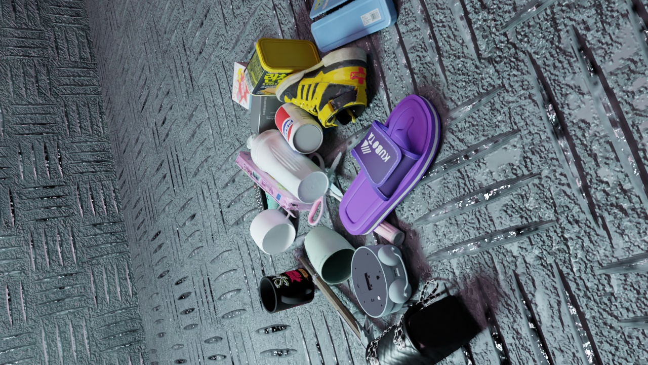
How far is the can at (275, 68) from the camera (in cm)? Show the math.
Opposite edges: (248, 89), (316, 46)
Real size parallel to the image plane ≈ 16.3 cm
Apparent size = sqrt((316 - 248)^2 + (89 - 46)^2) = 80 px
Focal length ≈ 460 px
Depth = focal length * real size / apparent size = 460 * 16.3 / 80 = 93.7 cm
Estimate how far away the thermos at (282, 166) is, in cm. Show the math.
Opposite edges: (251, 135), (321, 196)
Real size parallel to the image plane ≈ 19.4 cm
Apparent size = sqrt((321 - 251)^2 + (196 - 135)^2) = 93 px
Depth = focal length * real size / apparent size = 460 * 19.4 / 93 = 96.0 cm
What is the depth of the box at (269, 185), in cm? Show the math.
Opposite edges: (237, 156), (307, 211)
Real size parallel to the image plane ≈ 20.3 cm
Apparent size = sqrt((307 - 237)^2 + (211 - 156)^2) = 89 px
Depth = focal length * real size / apparent size = 460 * 20.3 / 89 = 104.9 cm
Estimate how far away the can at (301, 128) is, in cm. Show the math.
Opposite edges: (281, 105), (316, 150)
Real size parallel to the image plane ≈ 11.6 cm
Apparent size = sqrt((316 - 281)^2 + (150 - 105)^2) = 57 px
Depth = focal length * real size / apparent size = 460 * 11.6 / 57 = 93.6 cm
